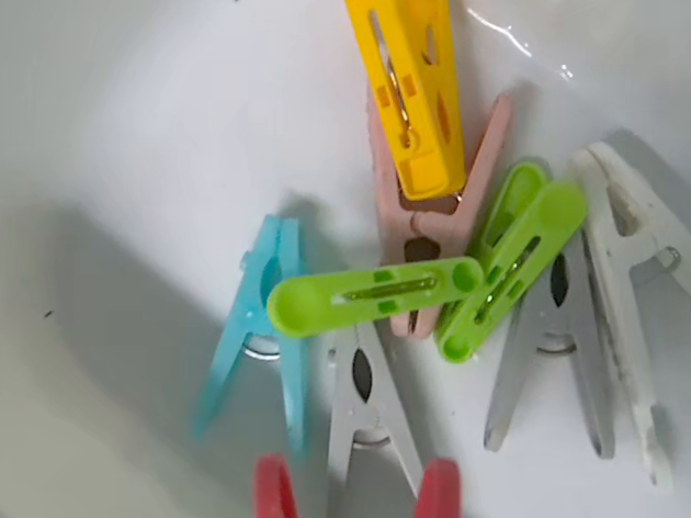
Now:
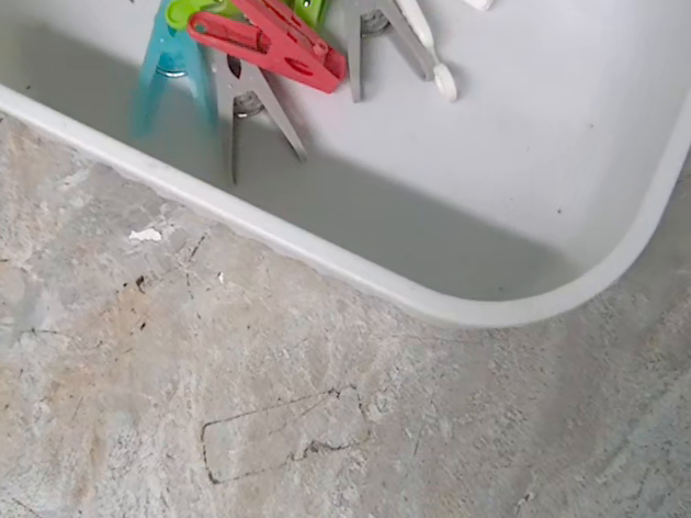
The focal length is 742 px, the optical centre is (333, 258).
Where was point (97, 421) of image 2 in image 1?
out of view
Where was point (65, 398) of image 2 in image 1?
out of view
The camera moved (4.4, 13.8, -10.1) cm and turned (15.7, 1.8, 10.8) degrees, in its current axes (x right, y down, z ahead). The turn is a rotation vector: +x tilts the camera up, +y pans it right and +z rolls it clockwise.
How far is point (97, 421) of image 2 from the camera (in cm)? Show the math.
Same point in image 1: out of view, so can't triangulate
Depth: about 24.7 cm
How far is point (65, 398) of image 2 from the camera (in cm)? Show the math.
Same point in image 1: out of view, so can't triangulate
Depth: about 25.0 cm
